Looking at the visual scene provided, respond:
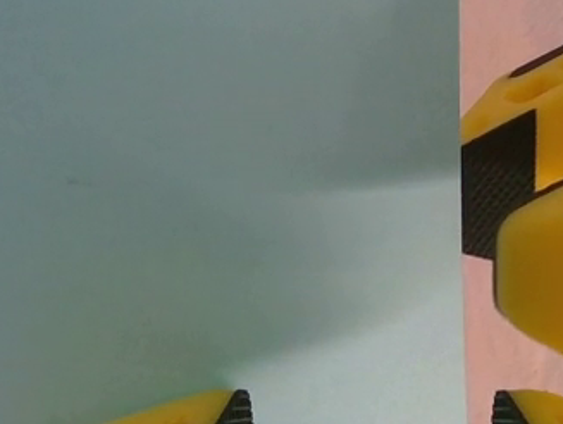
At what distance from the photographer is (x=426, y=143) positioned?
9.6 centimetres

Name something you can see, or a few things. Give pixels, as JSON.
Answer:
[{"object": "pale paper", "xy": [169, 97]}]

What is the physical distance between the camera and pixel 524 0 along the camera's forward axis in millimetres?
261

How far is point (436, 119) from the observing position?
0.314 ft

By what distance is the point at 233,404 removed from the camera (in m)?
0.09

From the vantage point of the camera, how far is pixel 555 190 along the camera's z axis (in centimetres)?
8.2

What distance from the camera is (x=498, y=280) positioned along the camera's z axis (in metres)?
0.09

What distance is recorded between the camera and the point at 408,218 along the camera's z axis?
9.8 cm
